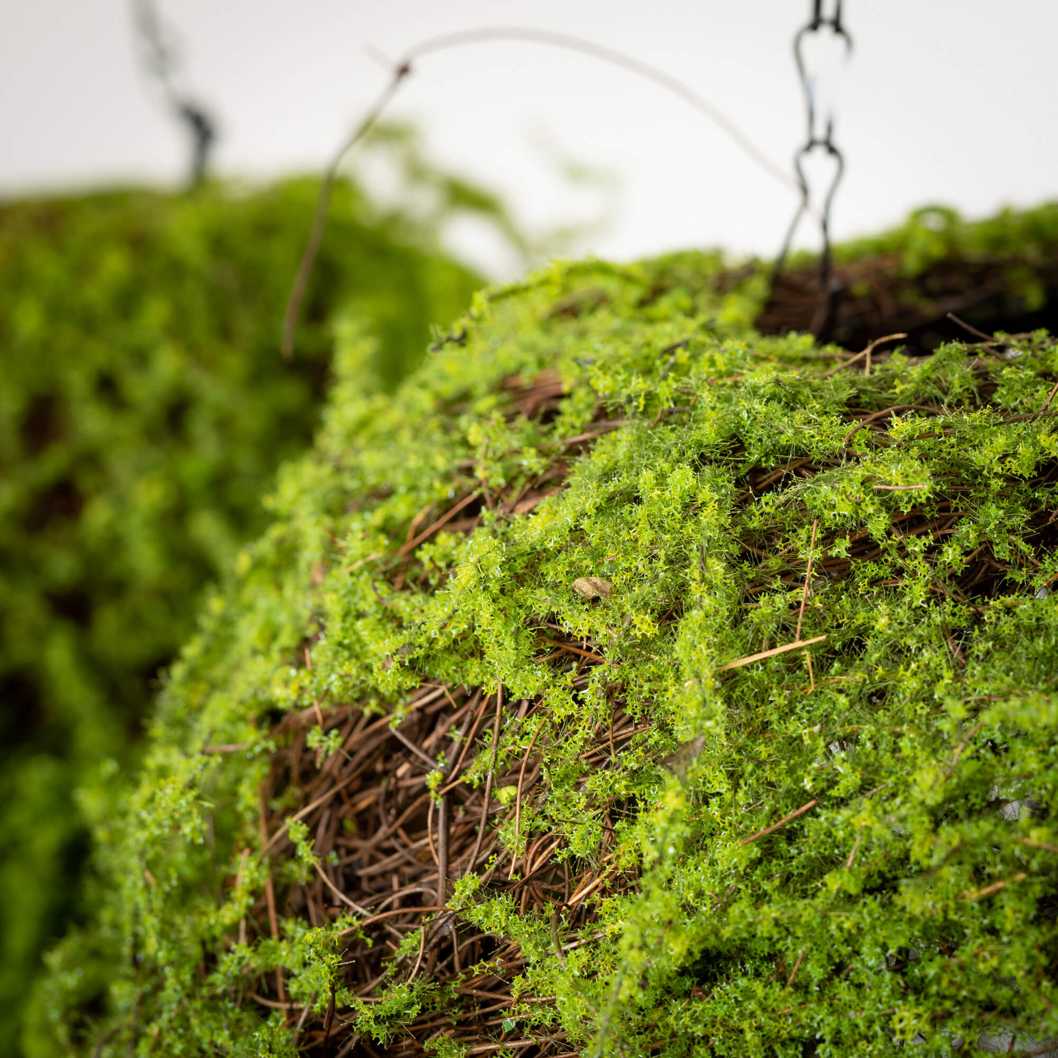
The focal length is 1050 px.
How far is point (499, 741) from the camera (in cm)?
28.7
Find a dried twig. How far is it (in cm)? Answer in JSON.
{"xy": [780, 822], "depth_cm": 25.2}
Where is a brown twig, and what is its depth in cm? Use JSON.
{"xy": [268, 891], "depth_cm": 33.0}
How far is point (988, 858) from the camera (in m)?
0.23
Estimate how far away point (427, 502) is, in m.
0.34
